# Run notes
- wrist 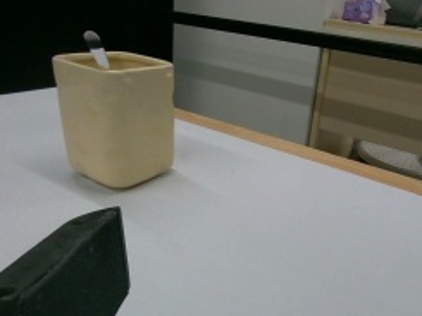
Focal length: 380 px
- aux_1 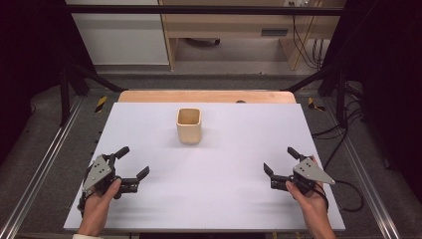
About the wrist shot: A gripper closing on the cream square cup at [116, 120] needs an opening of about 95 mm.
